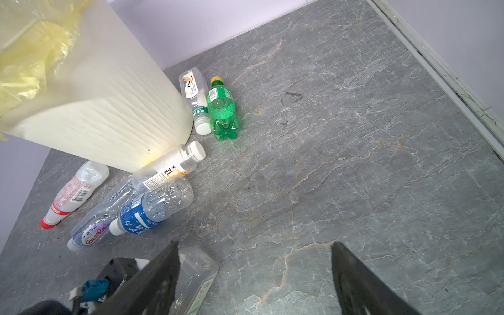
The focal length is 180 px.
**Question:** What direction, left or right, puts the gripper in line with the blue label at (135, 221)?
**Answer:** That's left.

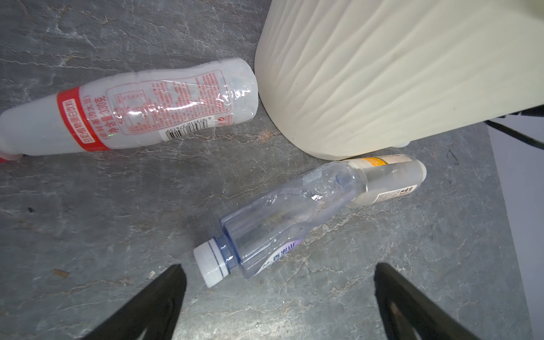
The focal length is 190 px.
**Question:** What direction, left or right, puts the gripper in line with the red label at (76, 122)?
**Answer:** That's left.

